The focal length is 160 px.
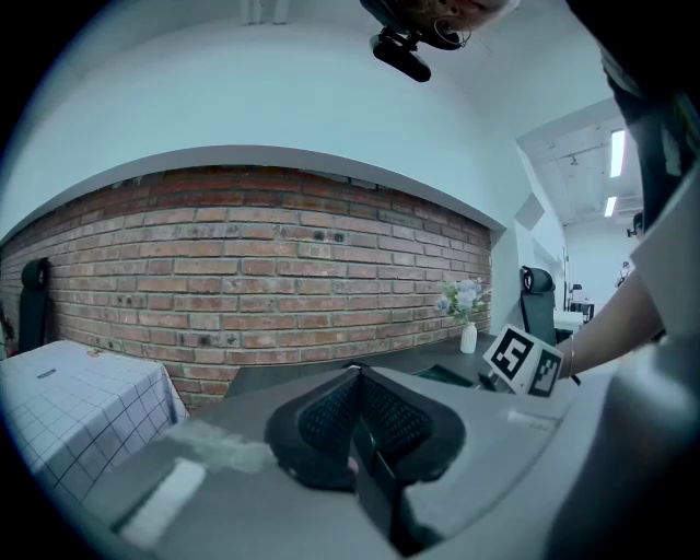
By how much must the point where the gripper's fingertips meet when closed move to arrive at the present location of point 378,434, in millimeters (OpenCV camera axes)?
(7, 36, -33)

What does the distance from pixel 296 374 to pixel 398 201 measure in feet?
2.466

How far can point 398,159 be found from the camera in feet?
1.614

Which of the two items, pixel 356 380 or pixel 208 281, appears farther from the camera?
pixel 208 281

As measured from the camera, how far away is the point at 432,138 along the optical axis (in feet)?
1.832

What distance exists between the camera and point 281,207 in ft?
1.617

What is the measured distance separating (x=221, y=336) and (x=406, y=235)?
2.543ft

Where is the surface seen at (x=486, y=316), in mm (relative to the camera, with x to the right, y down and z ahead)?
(856, 211, 887)

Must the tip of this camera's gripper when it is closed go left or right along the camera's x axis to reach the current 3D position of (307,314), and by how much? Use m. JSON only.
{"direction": "left", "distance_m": 0.157}

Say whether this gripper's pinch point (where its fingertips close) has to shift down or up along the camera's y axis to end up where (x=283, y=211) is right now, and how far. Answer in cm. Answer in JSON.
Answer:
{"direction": "up", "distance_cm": 29.3}

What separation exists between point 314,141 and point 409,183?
359 mm

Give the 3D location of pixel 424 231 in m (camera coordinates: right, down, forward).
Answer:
(0.326, -0.241, 0.699)

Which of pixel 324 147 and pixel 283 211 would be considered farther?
pixel 283 211

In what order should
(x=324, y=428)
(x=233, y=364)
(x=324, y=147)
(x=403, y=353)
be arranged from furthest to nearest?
(x=403, y=353)
(x=233, y=364)
(x=324, y=147)
(x=324, y=428)

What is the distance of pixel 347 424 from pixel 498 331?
1236 mm

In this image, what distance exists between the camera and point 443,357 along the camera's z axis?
1.820ft

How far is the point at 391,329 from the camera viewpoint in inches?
24.98

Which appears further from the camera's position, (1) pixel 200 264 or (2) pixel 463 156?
(2) pixel 463 156

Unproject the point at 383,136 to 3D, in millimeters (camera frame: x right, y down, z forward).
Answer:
(108, -533, 471)

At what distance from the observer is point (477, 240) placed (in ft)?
2.802

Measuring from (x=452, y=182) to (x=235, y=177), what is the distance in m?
0.850

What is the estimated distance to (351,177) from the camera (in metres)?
0.575

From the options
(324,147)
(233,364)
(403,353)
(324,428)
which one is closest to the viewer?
(324,428)

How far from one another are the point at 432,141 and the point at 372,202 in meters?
0.424

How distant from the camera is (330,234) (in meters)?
0.553

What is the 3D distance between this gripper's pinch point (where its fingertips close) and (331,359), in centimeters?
49.7

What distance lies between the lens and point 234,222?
443 millimetres
